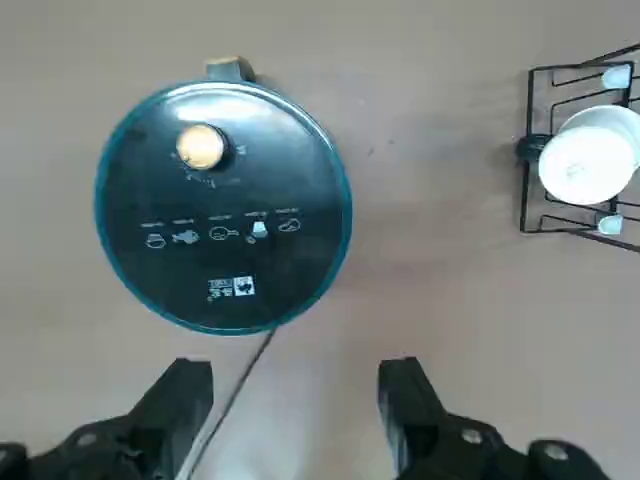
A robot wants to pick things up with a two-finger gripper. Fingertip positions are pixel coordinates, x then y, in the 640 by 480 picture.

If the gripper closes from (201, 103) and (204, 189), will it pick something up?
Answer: Yes

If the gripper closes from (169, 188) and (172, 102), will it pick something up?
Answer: No

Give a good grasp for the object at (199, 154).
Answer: [[206, 182], [207, 111]]

